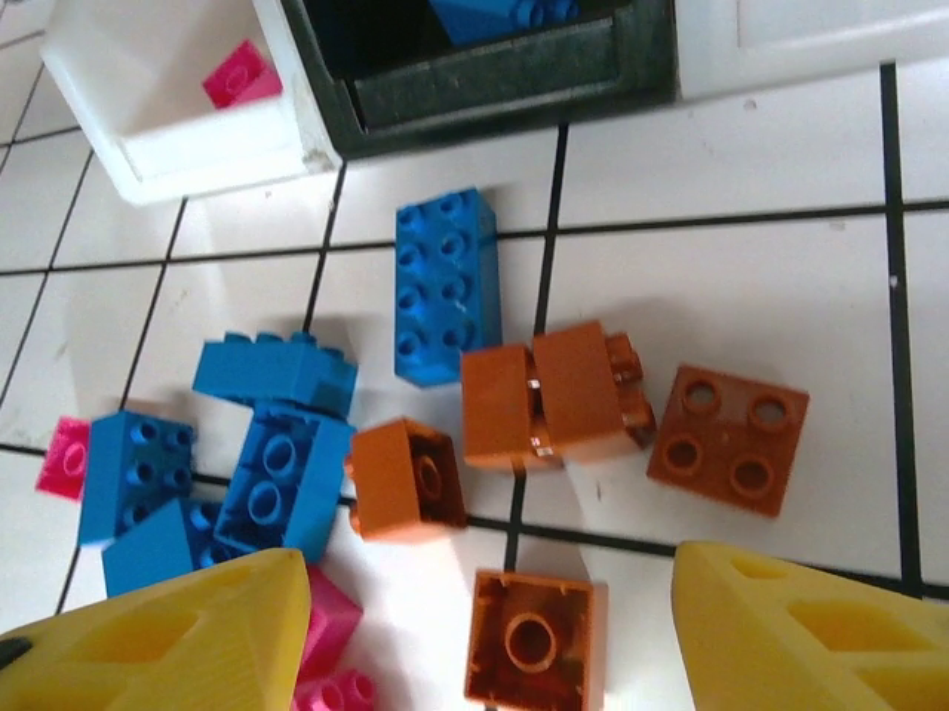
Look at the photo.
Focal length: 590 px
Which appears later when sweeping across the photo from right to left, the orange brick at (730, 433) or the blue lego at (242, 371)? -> the blue lego
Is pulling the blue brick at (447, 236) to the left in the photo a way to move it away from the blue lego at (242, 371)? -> no
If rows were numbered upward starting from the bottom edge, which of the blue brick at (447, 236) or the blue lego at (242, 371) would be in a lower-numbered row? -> the blue lego
